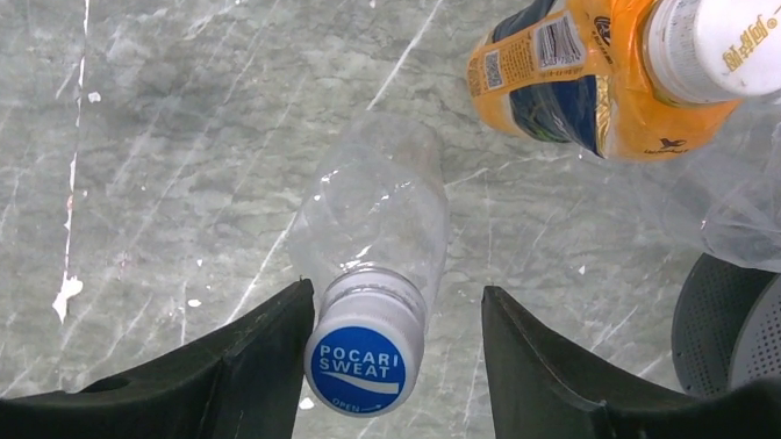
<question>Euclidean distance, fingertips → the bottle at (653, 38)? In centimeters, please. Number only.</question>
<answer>9.6</answer>
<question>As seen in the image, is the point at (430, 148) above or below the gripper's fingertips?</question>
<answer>above</answer>
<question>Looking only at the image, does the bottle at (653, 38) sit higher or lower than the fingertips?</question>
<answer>higher</answer>
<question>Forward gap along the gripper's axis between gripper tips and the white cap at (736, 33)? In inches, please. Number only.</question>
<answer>0.8</answer>
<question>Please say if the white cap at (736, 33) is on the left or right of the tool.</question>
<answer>right</answer>
